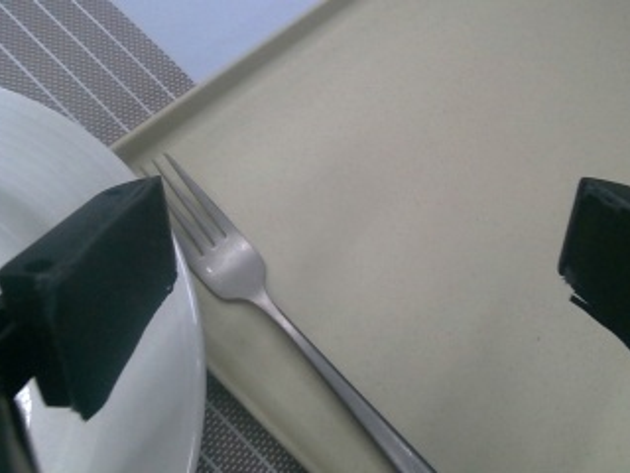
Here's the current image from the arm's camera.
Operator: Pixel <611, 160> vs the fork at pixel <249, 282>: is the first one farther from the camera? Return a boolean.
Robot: True
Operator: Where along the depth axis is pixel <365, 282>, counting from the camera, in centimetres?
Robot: About 17.9 centimetres.
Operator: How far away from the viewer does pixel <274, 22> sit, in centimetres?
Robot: About 22.0 centimetres.
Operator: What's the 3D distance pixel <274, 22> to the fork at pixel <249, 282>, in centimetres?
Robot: About 13.7 centimetres.
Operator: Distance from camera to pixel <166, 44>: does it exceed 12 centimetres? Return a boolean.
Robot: True
